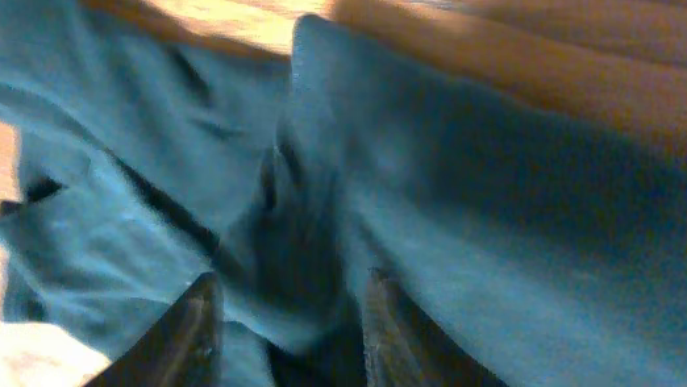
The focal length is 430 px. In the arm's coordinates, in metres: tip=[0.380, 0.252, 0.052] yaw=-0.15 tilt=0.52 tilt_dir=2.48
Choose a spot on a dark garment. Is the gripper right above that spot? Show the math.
Dark garment: pixel (286, 175)
Going straight down, the gripper lands at: (355, 234)
Offset right in the picture ≈ -0.027 m
Offset up in the picture ≈ 0.015 m
Picture right, in the arm's axes = (cos(yaw), sin(yaw)) = (cos(-0.15), sin(-0.15)) = (0.989, -0.149)
Picture up, in the arm's axes = (-sin(yaw), cos(yaw)) = (0.149, 0.989)
Move = offset right · picture right + offset up · picture up = -0.027 · (0.989, -0.149) + 0.015 · (0.149, 0.989) = (-0.024, 0.019) m
Target = tip + move = (0.380, 0.252) + (-0.024, 0.019) = (0.356, 0.271) m
Length of the move = √((-0.024)² + 0.019²) = 0.031 m
Lined up (within 0.02 m)? 0.031 ≥ 0.02, so no
